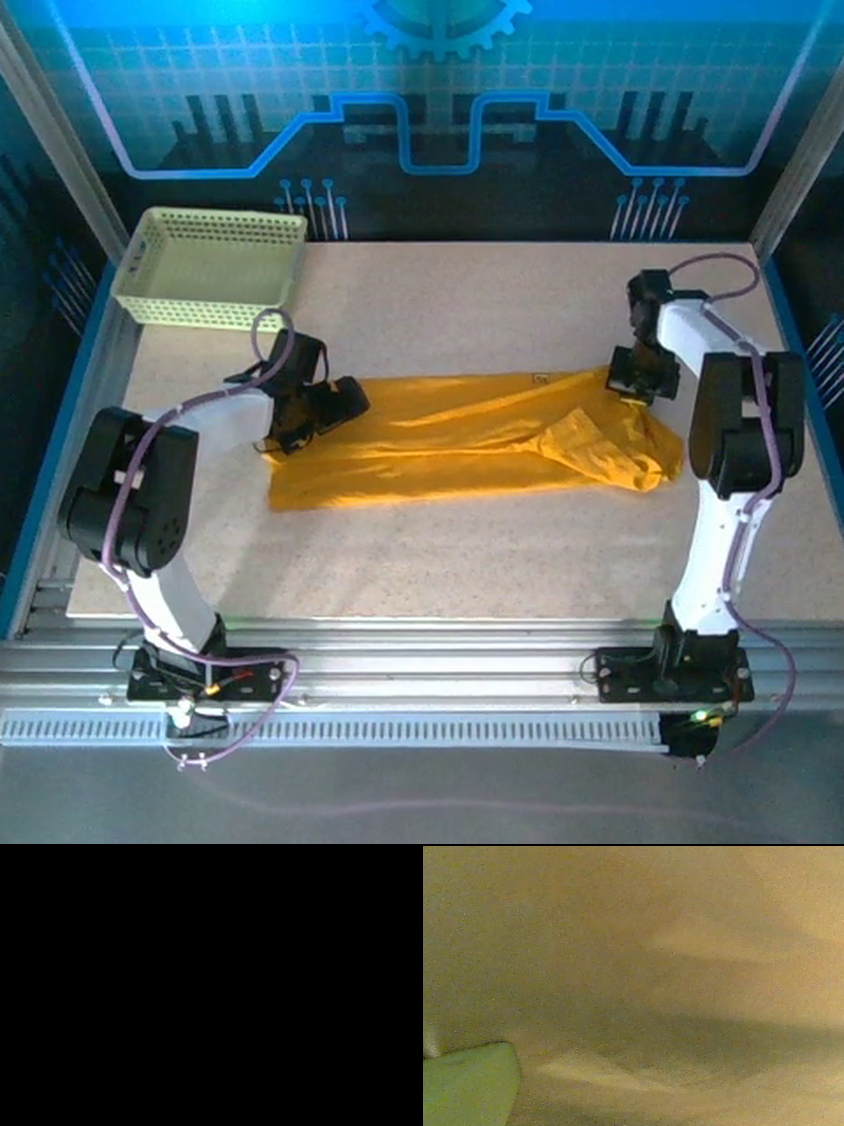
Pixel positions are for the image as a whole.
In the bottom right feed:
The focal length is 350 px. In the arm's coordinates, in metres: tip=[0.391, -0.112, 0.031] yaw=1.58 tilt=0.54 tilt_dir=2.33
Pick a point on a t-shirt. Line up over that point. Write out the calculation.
T-shirt: pixel (660, 947)
Where the gripper would land: (657, 1038)
Gap right in the image ≈ 0.001 m
Gap up in the image ≈ 0.029 m
Image right, in the arm's axes = (cos(yaw), sin(yaw)) = (cos(1.58), sin(1.58)) = (-0.009, 1.000)
Image up, in the arm's axes = (-sin(yaw), cos(yaw)) = (-1.000, -0.009)
Move = gap right × image right + gap up × image up = 0.001 × (-0.009, 1.000) + 0.029 × (-1.000, -0.009) = (-0.029, 0.001) m
New position = tip + move = (0.391, -0.112) + (-0.029, 0.001) = (0.362, -0.111) m
Length of the move = √((-0.029)² + 0.001²) = 0.029 m
Lined up already (within 0.02 m)? 0.029 ≥ 0.02, so no
